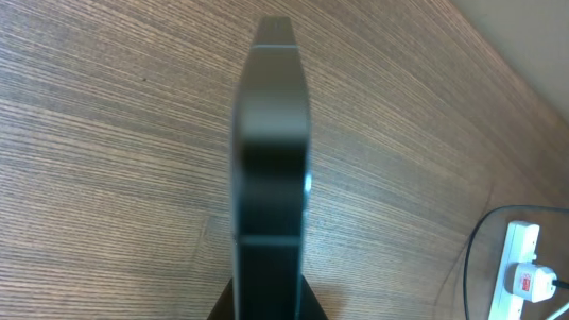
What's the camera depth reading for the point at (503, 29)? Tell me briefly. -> The depth is 42.9 cm.
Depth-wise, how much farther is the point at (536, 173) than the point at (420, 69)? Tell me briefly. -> About 19.0 cm.
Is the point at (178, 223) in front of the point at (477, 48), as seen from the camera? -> yes
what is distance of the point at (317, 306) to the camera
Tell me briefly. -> Depth: 7.3 cm.
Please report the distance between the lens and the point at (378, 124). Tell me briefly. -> Somewhere near 34.6 cm.
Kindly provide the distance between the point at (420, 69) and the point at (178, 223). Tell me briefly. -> Roughly 29.3 cm.
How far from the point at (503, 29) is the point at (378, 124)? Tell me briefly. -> That's roughly 22.6 cm.
